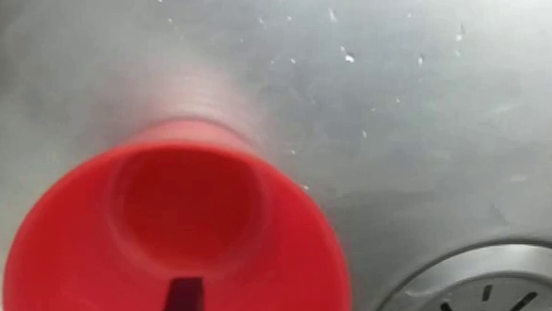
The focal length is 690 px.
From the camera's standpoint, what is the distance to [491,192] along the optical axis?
23.4 cm

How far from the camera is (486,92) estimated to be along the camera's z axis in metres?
0.226

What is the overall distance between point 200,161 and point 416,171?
72mm

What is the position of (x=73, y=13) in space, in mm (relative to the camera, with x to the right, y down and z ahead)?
(-63, -43, 218)

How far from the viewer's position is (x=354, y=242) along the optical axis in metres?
0.237

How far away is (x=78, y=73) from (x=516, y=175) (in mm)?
147

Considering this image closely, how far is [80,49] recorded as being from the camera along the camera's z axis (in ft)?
0.723

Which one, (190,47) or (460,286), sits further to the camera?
(460,286)

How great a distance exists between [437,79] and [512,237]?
6.2cm

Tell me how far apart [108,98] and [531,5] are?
136mm

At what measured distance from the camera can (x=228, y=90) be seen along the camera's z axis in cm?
22.5

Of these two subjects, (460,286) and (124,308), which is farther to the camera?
(460,286)

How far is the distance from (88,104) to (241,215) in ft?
0.201

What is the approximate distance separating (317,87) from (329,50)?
0.012 m

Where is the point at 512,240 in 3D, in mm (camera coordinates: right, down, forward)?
(82, 30, 239)

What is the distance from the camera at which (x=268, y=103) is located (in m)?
0.226

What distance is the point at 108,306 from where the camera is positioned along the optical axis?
0.664 feet

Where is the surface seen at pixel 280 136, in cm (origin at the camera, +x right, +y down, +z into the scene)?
(0.1, -0.6, 22.8)

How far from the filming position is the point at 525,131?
22.9cm

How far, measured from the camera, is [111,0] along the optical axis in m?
0.218
